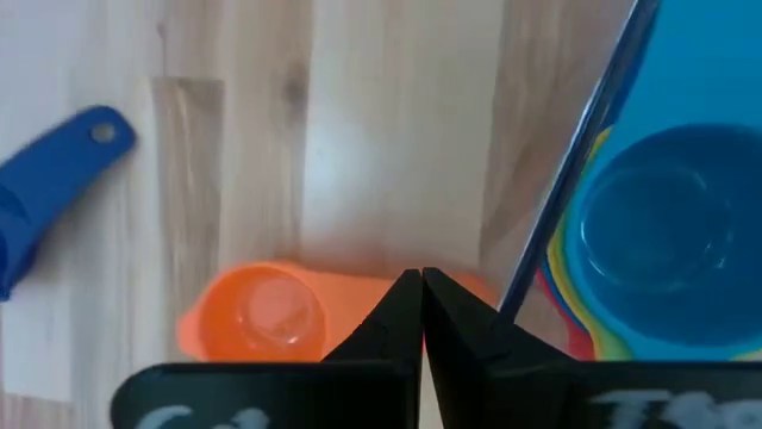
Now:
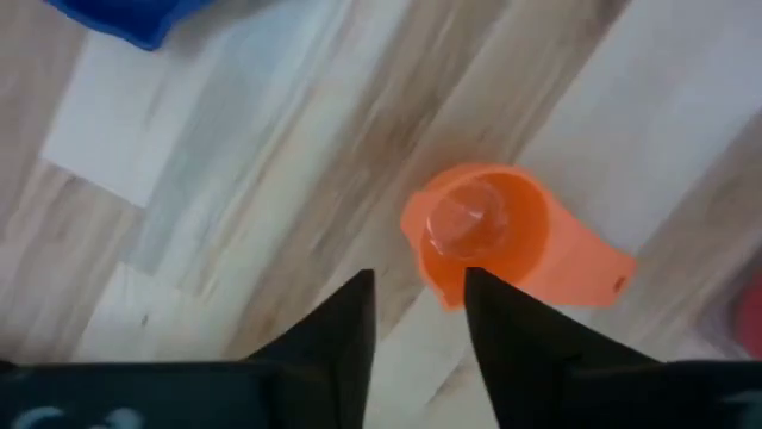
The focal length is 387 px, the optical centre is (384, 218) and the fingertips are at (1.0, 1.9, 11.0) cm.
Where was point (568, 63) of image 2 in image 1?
[292, 145]
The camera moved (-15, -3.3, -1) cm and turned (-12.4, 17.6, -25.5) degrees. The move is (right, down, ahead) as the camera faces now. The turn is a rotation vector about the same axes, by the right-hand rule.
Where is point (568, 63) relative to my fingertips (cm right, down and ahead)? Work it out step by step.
Match in image 1: (292, 145)
Lens distortion: small
Without the rotation = (292, 145) rotated by (12.4, -17.6, 25.5) degrees = (214, -30)
Shift in x = 214 - 568 = -354 px
Pixels from centre = 214 - 384 = -170 px
Depth = (focal length * move right - pixels from centre * move ahead) / shift = (387 * (-15) - (-170) * (-1)) / (-354) = (-5805 - 170) / (-354) = -5975 / (-354) = 16.9 cm
Right of the camera = (x - centre x) * depth / focal length = (568 - 384) * 16.9 / 387 = 8.0 cm
Down from the camera = (y - centre y) * depth / focal length = (63 - 218) * 16.9 / 387 = -6.8 cm
From the fingertips = (right, down, depth) - fingertips = (8.0, -6.8, 16.9) - (1.0, 1.9, 11.0) = (7.0, -8.7, 5.9) cm
If I closed now, would that point be between the fingertips? no
